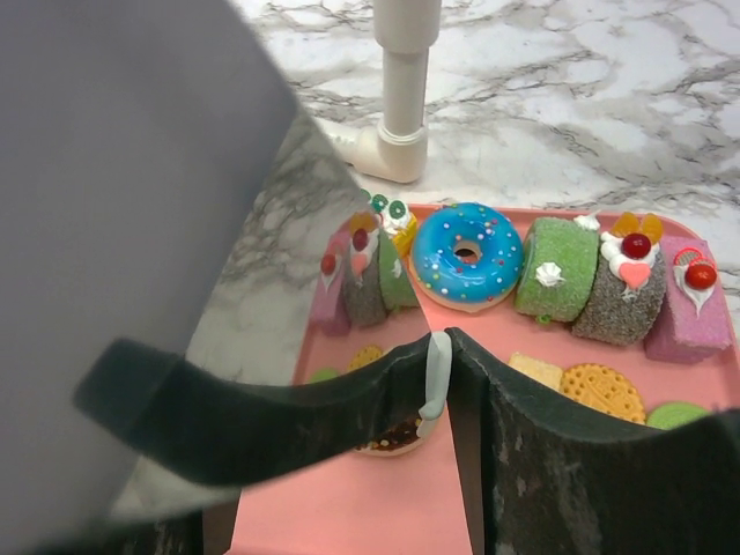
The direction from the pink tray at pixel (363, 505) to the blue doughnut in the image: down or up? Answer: up
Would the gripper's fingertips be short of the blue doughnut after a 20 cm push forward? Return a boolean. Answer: false
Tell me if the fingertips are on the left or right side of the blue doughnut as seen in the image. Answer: left
